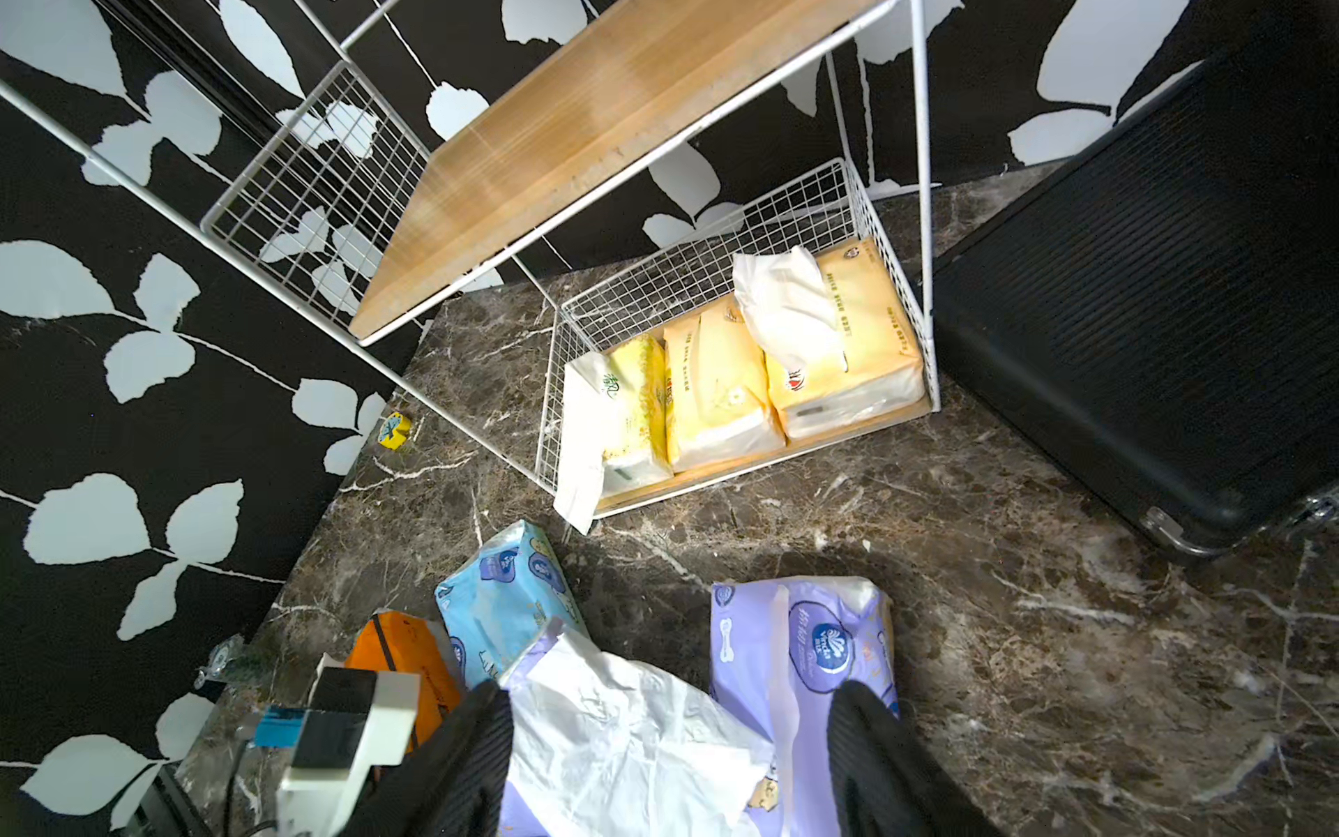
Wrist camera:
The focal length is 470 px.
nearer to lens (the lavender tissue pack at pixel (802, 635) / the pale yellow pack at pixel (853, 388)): The lavender tissue pack.
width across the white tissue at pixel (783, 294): 6 centimeters.
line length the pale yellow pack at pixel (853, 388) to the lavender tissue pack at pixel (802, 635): 15 centimeters.
